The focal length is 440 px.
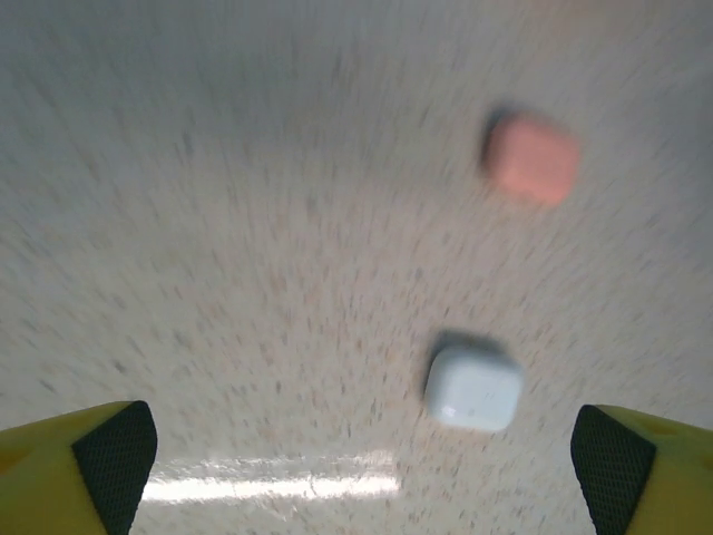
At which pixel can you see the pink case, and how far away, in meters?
(531, 159), 0.246 meters

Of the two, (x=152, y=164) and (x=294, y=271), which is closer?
(x=152, y=164)

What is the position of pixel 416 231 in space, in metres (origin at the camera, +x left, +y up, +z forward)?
(-0.033, 0.020, 0.244)

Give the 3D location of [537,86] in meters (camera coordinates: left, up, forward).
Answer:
(-0.114, 0.114, 0.271)

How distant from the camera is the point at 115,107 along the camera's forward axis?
18.7cm

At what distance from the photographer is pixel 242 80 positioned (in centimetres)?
20.6

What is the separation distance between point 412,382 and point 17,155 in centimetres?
21.6

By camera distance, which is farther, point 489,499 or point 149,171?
point 489,499

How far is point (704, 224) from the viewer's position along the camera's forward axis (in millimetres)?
337

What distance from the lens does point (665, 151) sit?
12.49 inches

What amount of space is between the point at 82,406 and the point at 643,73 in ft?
1.304

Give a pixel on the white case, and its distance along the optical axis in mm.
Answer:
[476,386], 239 mm

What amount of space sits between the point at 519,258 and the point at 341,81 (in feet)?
0.492

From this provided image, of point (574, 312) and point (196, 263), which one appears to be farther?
point (574, 312)

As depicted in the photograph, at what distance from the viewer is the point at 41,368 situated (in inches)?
7.12

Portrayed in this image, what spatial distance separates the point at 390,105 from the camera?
0.771 feet

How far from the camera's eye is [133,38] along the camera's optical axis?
0.189 metres

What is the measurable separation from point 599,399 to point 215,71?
0.316 m

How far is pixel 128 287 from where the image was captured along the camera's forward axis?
0.192m
